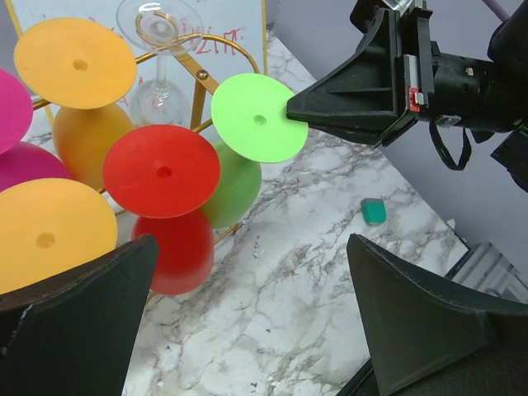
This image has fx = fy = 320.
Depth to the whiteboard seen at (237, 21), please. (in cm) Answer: Roughly 51.4 cm.
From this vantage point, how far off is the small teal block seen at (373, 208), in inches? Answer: The depth is 25.5 in.
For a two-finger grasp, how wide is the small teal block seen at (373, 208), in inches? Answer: Maybe 1.9 in.
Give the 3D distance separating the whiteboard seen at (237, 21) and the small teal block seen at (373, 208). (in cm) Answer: Straight line: 42.1 cm.
